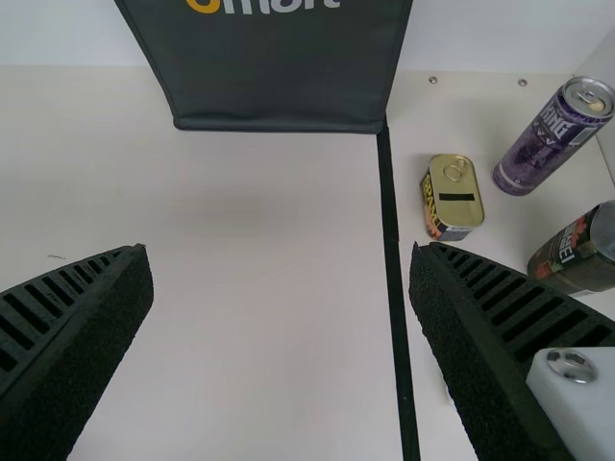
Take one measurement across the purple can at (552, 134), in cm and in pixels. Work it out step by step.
Real size ≈ 5.6 cm
Edges: (536, 117), (571, 154)
Size in pixels = √((571 − 536)² + (154 − 117)²) = 51 px
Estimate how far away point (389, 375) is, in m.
0.406
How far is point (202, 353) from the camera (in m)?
0.412
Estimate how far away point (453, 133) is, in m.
0.545
